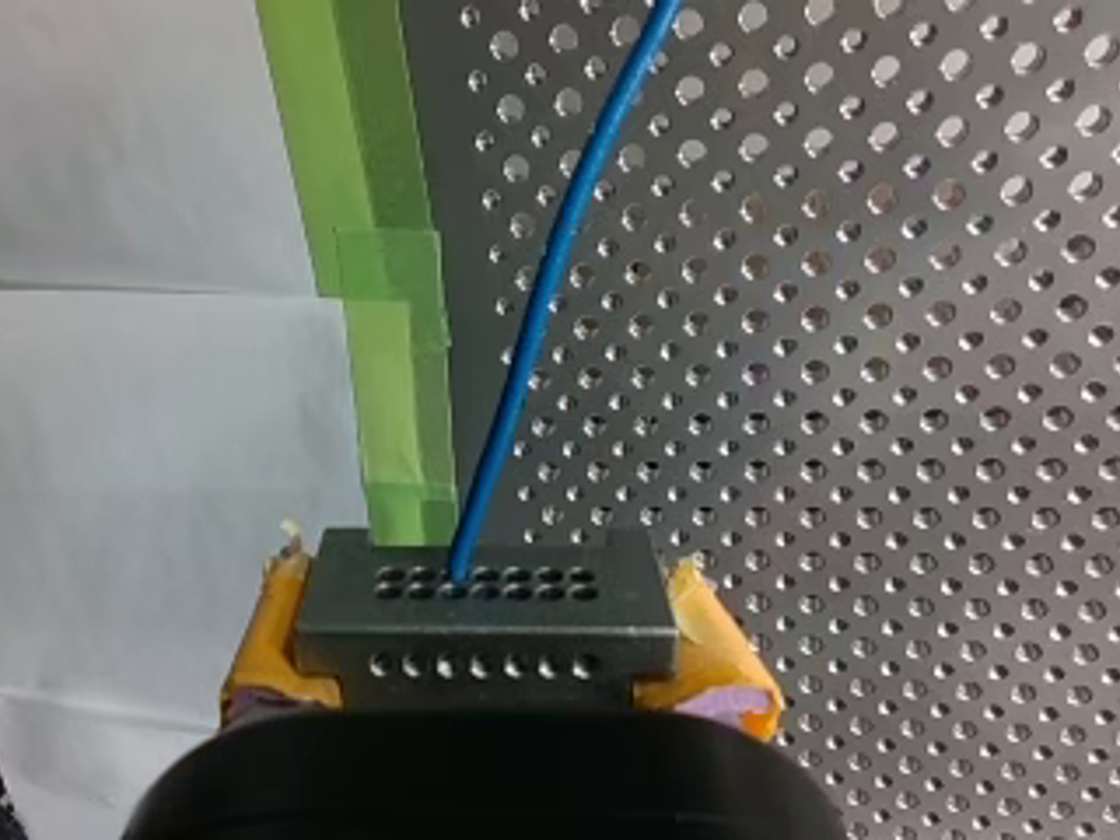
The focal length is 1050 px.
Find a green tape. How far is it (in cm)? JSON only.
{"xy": [334, 40], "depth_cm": 36.4}
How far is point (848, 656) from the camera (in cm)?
42.8
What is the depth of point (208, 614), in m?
0.515
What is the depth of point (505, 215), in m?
0.377
